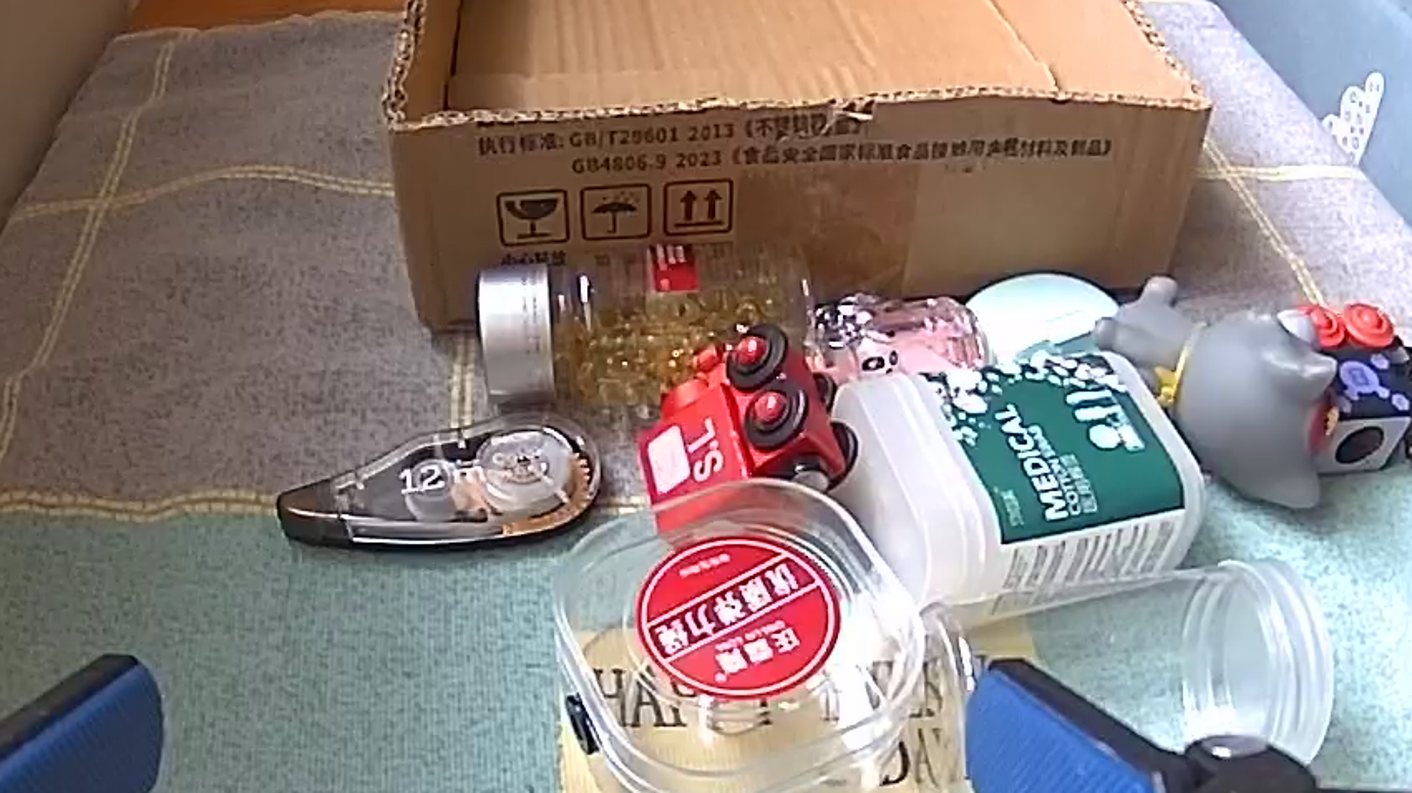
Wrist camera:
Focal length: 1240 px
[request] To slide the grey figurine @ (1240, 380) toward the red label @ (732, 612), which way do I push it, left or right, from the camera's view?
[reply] left
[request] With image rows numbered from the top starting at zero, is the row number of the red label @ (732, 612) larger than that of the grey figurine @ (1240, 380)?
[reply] yes
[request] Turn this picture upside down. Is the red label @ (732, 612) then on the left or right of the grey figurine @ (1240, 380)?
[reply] right
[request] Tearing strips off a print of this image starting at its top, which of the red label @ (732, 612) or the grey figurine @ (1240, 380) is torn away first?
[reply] the grey figurine
